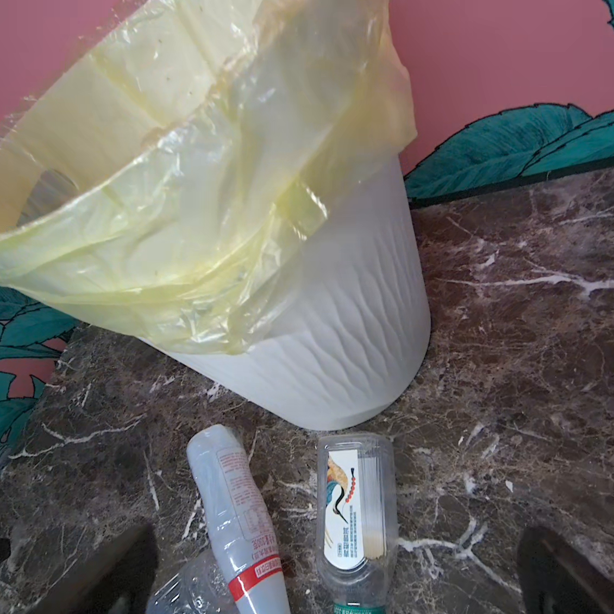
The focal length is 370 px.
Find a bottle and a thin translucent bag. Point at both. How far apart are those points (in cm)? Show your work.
Bottle: at (242, 537), depth ~ 31.6 cm
Thin translucent bag: at (137, 202), depth ~ 13.7 cm
Gap across the image ~ 20.9 cm
Depth gap = 31.6 - 13.7 = 17.9 cm
Distance = sqrt(gap across the image**2 + depth gap**2) = sqrt(20.9**2 + 17.9**2) = 27.5 cm
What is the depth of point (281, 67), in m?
0.133
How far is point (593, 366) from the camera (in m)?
0.315
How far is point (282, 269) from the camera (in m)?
0.167
